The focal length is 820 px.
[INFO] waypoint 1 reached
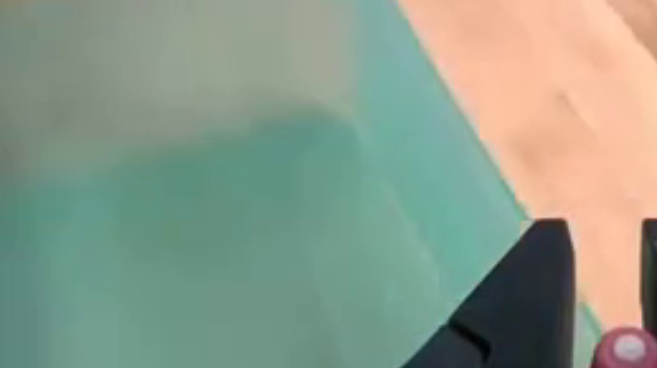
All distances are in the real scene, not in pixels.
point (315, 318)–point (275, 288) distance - 0.7 inches
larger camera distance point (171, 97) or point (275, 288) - point (171, 97)
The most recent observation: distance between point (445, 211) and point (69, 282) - 4.5 inches
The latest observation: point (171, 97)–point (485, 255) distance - 5.4 inches
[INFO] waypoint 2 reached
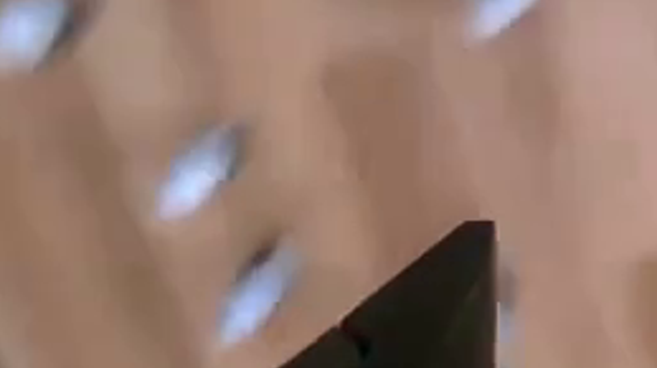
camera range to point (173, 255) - 14.2 inches
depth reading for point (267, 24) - 12.0 inches
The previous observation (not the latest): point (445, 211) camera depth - 10.9 inches
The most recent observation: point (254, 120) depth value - 12.8 inches
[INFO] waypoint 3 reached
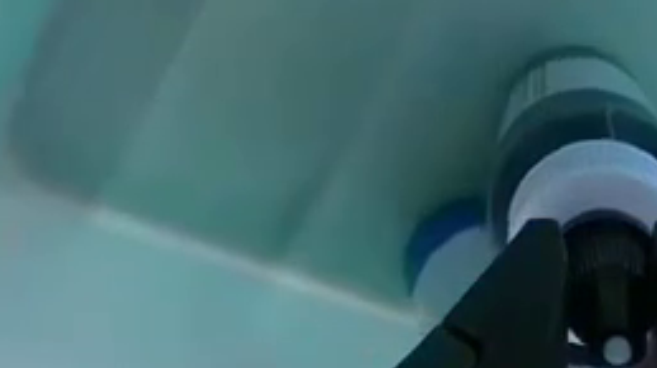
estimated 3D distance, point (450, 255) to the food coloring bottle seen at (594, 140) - 3.1 inches
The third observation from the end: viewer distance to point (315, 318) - 10.0 inches
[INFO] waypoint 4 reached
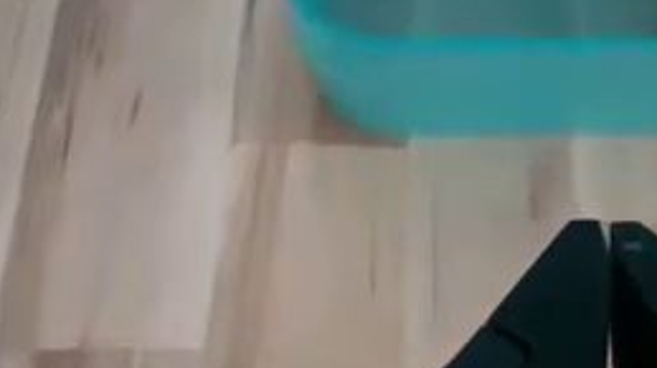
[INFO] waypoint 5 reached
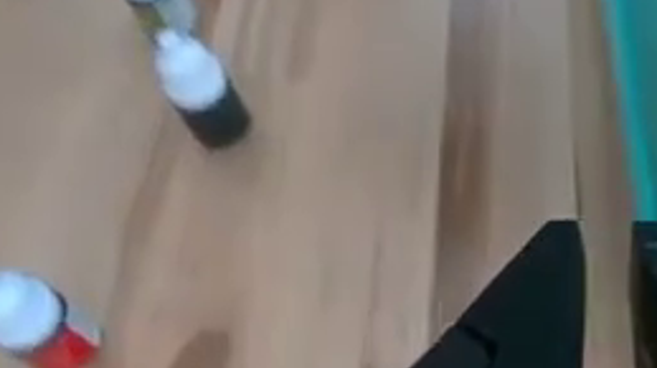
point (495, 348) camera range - 2.7 inches
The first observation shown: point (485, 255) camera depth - 10.3 inches
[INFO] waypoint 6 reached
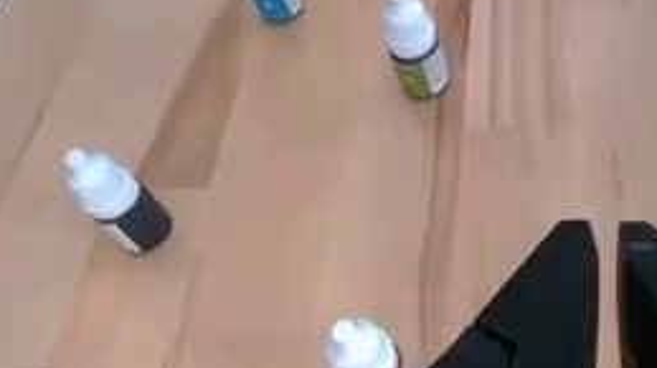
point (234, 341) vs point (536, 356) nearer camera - point (536, 356)
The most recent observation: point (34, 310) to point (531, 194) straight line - 6.9 inches
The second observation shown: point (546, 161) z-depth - 11.9 inches
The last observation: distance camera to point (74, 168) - 11.2 inches
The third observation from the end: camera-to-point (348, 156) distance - 8.3 inches
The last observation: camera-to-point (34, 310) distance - 12.5 inches
